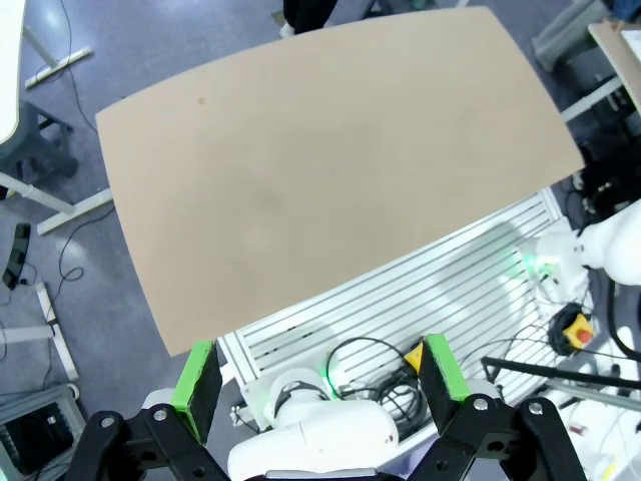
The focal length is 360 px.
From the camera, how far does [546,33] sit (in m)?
1.74

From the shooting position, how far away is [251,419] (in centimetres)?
136.9

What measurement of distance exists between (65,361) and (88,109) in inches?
52.13

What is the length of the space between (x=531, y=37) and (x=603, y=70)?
82.7 cm

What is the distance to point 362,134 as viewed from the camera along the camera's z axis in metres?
0.78

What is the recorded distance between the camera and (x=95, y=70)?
1648 mm

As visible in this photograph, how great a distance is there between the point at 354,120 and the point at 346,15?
1.53 metres

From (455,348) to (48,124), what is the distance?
2.04 m

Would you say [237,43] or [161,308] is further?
[237,43]

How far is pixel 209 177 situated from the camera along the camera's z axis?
73.2 centimetres

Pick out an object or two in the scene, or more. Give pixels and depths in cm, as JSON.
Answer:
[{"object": "bare tan table", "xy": [331, 170], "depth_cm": 76.0}]

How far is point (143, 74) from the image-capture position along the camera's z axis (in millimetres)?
1672

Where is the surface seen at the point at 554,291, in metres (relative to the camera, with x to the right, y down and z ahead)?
(0.675, 0.122, 0.886)

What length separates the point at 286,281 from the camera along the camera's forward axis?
0.72 m

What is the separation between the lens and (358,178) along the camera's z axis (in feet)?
2.51

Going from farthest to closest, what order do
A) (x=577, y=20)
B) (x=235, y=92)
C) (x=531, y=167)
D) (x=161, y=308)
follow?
(x=577, y=20)
(x=531, y=167)
(x=235, y=92)
(x=161, y=308)

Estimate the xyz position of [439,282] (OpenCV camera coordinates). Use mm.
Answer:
(309, 86, 896)

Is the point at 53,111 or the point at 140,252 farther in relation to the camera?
the point at 53,111
